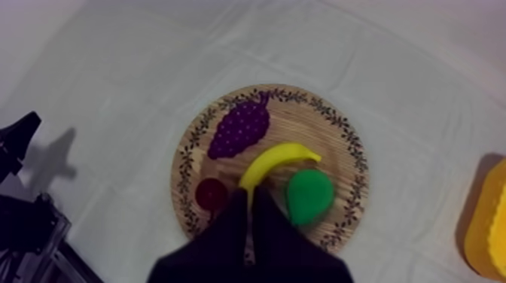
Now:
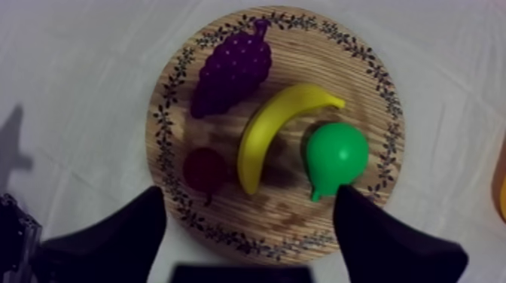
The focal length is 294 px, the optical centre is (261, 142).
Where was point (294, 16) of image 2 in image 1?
[290, 92]
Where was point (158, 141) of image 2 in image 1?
[180, 172]
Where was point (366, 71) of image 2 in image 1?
[341, 136]
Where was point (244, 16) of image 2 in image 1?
[255, 90]
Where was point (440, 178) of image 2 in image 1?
[402, 223]
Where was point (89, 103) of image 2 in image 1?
[132, 137]
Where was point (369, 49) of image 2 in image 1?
[345, 119]
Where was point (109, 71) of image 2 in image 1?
[151, 117]
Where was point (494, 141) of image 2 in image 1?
[457, 196]
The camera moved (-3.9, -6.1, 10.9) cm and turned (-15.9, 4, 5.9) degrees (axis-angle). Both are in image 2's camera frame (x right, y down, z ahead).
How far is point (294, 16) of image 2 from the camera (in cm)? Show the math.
Match in image 1: (290, 92)
Lens distortion: too large to triangulate
Depth ≈ 33.0 cm
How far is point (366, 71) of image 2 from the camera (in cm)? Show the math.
Match in image 1: (341, 136)
Lens distortion: too large to triangulate
Depth ≈ 32.8 cm
